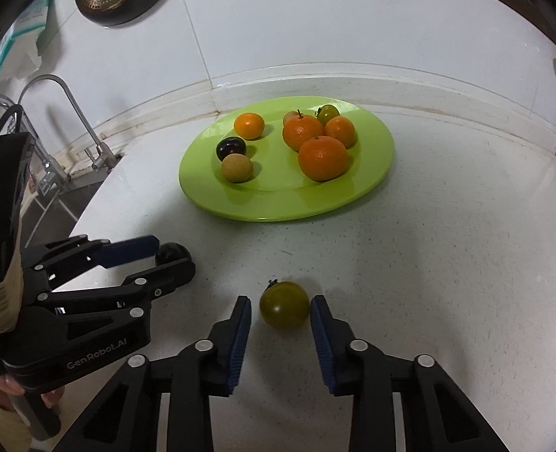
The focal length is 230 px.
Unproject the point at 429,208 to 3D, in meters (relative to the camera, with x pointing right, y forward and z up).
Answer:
(0.126, 0.161, 0.017)

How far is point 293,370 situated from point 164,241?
0.15 m

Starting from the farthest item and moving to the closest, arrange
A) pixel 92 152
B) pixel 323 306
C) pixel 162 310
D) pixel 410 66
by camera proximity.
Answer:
pixel 92 152 → pixel 410 66 → pixel 162 310 → pixel 323 306

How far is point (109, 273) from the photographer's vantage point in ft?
0.58

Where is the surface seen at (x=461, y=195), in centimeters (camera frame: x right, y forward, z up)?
(17.0, 16.3, 3.1)

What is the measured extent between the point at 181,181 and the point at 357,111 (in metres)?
0.21

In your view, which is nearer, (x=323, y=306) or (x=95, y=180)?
(x=323, y=306)

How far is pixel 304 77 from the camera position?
276mm

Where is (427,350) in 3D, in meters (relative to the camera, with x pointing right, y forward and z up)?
(0.089, 0.100, -0.072)

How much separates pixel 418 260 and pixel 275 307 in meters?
0.10

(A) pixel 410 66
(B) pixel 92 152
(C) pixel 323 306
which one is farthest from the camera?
(B) pixel 92 152

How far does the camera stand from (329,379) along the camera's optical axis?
67 millimetres

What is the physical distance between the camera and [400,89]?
0.25 meters

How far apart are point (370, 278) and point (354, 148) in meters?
0.13

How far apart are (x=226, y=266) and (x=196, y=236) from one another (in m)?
0.04

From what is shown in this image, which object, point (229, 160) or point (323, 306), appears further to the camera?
point (229, 160)

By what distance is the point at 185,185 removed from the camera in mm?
198

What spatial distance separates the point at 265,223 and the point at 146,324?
11.5 centimetres

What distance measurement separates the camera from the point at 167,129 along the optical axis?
14.13 inches

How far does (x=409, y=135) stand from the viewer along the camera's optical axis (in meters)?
0.23

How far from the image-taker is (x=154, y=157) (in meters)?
0.30

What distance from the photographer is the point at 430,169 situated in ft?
0.62

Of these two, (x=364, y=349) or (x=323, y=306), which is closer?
(x=364, y=349)
